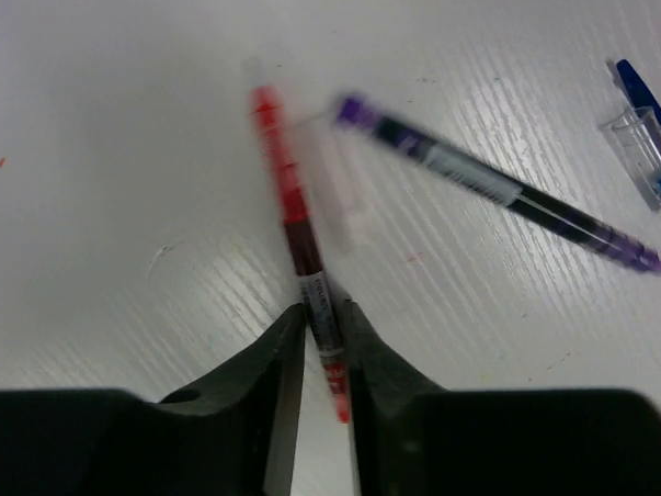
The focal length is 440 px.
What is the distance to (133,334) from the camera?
15.7 centimetres

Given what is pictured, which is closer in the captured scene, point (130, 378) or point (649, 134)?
point (649, 134)

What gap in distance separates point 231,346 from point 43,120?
95 mm

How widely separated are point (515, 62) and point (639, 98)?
3.8 cm

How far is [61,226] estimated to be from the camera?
5.78 inches

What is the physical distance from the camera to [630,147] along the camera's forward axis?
0.130m

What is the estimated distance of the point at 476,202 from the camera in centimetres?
13.8

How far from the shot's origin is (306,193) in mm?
140

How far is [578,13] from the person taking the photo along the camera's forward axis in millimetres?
121

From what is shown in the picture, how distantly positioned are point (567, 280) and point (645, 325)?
34 mm

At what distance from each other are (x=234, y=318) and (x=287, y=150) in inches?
2.43

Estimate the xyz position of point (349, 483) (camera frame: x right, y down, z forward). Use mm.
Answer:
(8, 95, 173)

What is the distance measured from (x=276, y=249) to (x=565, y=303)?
10.0 cm

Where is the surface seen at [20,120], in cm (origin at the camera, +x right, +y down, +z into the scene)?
(-9.7, -4.0, 13.7)

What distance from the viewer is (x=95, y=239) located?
0.484ft

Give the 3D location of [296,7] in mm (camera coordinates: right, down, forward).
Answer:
(-10, -69, 124)

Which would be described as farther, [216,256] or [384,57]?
[216,256]

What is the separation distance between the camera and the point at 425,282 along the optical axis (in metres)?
0.147

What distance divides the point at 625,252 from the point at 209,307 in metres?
0.141

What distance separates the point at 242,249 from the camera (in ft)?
0.479
